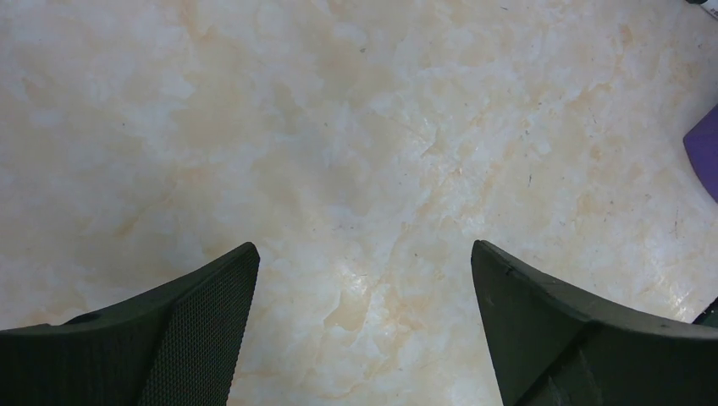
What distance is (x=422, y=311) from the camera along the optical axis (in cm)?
29.8

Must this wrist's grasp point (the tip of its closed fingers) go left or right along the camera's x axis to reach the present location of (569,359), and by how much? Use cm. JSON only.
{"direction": "right", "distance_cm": 4.3}

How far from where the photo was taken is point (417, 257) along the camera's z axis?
295mm

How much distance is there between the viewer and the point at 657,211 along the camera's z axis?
1.144ft

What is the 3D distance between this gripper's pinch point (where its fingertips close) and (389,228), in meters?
0.140

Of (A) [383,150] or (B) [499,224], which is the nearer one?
(A) [383,150]

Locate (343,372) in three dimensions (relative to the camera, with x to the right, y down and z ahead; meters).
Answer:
(-0.017, 0.133, 0.285)

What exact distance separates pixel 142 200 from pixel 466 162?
24.3cm

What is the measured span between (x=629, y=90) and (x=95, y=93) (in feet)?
1.428

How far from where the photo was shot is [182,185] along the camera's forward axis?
25.3cm

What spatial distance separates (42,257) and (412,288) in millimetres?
258

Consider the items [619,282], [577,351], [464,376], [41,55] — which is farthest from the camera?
[619,282]

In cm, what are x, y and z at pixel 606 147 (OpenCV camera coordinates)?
(22.1, -5.1, 33.2)

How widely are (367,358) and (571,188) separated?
23.1cm

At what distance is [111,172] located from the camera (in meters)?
0.243

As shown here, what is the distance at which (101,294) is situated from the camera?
0.801 ft

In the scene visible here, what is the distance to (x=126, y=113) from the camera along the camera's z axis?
243 millimetres

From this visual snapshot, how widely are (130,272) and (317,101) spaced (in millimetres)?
177

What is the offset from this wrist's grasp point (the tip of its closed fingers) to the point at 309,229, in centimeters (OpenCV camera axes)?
(-4.2, 0.1, 12.5)

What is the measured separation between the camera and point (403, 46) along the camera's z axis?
28.5 centimetres

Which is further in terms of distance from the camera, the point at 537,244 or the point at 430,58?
the point at 537,244

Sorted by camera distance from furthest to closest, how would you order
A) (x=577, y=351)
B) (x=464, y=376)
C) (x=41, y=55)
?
(x=464, y=376) → (x=41, y=55) → (x=577, y=351)

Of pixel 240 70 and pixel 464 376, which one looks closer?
pixel 240 70

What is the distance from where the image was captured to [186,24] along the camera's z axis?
9.82 inches

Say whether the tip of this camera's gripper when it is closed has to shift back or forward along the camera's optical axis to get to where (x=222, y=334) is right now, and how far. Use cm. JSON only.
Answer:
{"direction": "back", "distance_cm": 4.0}

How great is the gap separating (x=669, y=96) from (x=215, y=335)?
43.5 cm

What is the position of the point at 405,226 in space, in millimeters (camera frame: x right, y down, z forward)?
(33, 18, 291)
